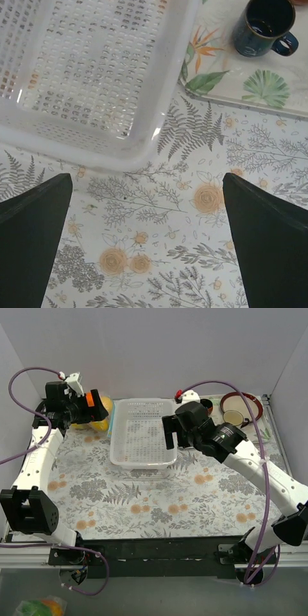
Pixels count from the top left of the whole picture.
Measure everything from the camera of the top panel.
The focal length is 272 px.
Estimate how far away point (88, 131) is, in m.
0.421
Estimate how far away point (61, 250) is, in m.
0.408
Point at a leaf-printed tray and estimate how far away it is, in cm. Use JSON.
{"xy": [259, 90], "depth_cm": 41.6}
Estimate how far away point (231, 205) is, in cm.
13.4
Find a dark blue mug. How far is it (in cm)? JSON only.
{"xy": [264, 23], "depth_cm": 37.4}
